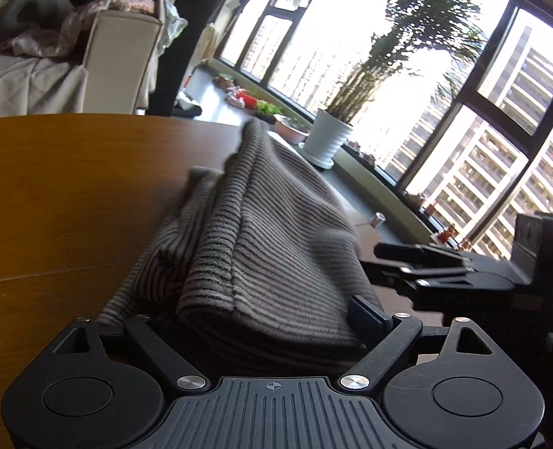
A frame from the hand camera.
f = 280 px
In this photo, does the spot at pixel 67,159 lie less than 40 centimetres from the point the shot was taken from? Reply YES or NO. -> YES
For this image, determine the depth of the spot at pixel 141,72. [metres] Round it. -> I'd estimate 0.78 metres.
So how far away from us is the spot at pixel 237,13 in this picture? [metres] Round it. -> 3.20 metres or so.
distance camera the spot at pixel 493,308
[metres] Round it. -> It's 0.15 metres away.
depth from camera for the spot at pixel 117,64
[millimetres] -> It's roughly 703 millimetres from the lens.
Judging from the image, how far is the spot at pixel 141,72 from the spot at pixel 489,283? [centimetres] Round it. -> approx 106 centimetres
